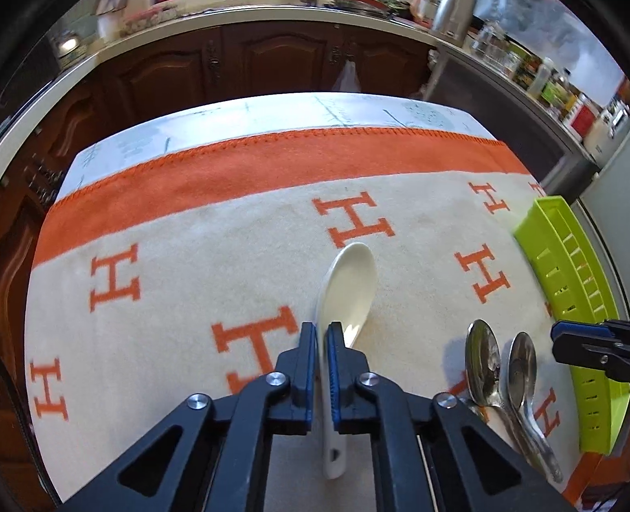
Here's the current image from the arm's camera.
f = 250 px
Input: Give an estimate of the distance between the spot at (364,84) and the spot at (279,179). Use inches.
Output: 31.7 inches
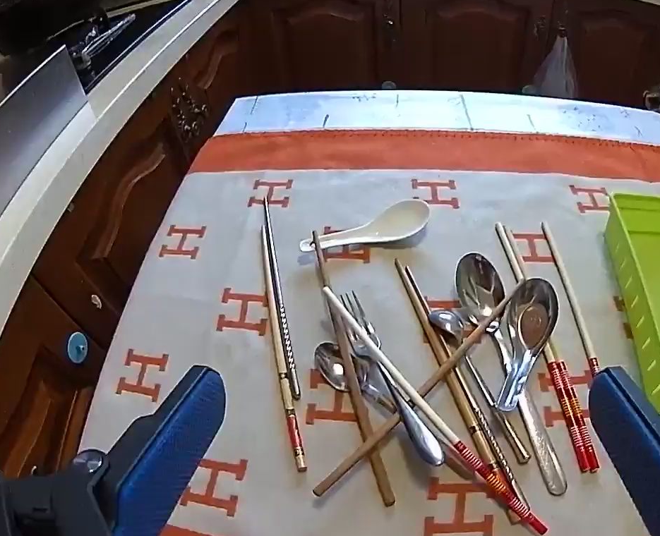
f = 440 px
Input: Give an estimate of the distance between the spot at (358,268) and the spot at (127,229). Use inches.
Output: 14.6 inches
